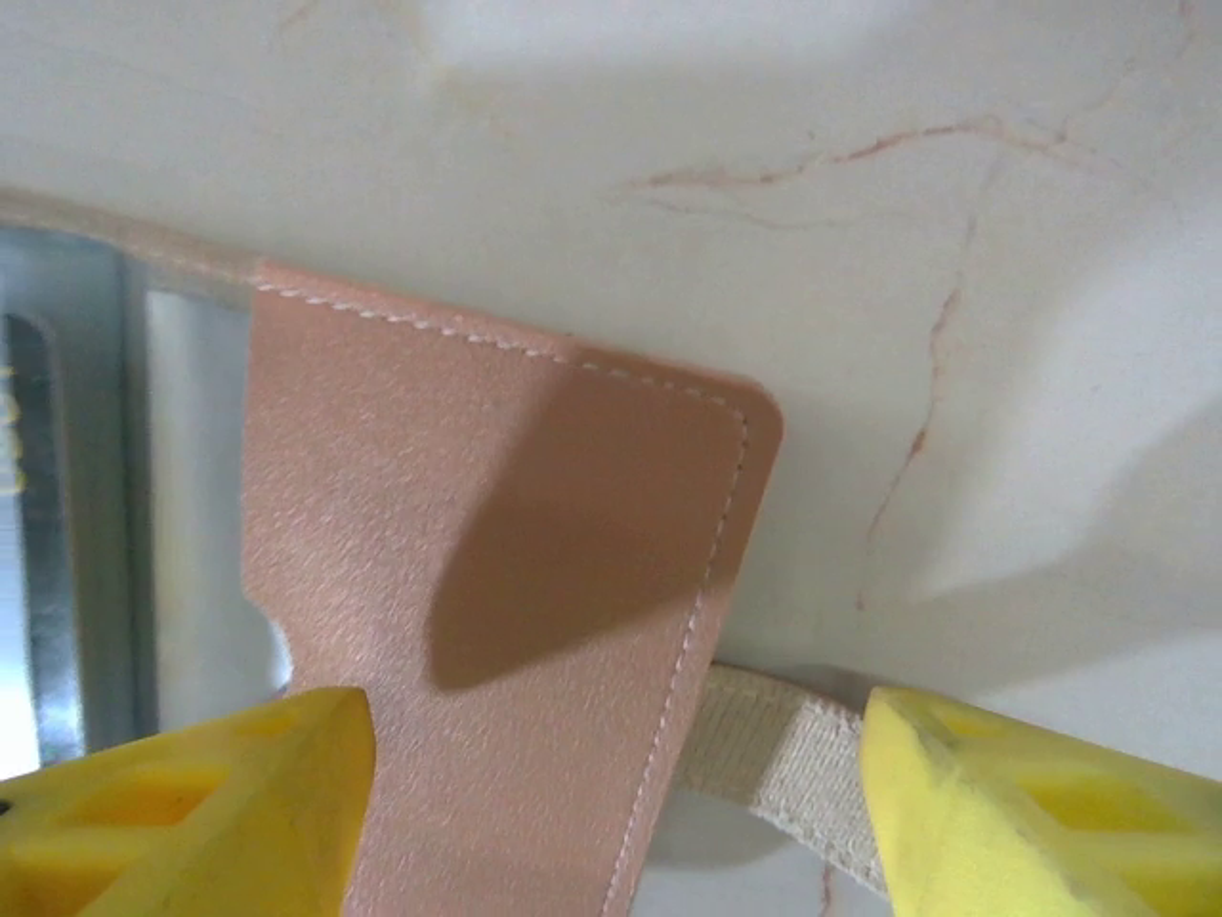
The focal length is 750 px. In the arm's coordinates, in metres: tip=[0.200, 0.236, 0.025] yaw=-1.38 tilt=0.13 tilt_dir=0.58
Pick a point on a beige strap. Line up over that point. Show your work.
Beige strap: at (785, 755)
Going straight down, the gripper lands at: (619, 708)
Error right in the picture: about 0.024 m
Error up in the picture: about -0.013 m
Picture right, in the arm's axes = (cos(yaw), sin(yaw)) = (cos(-1.38), sin(-1.38)) = (0.190, -0.982)
Picture up, in the arm's axes = (-sin(yaw), cos(yaw)) = (0.982, 0.190)
Move = error right * picture right + error up * picture up = 0.024 * (0.190, -0.982) + (-0.013) * (0.982, 0.190) = (-0.008, -0.026) m
Goal = tip + move = (0.200, 0.236) + (-0.008, -0.026) = (0.192, 0.210) m
Length of the move = sqrt((-0.008)^2 + (-0.026)^2) = 0.027 m
Lined up before moving (within 0.02 m)? 0.027 >= 0.02, so no
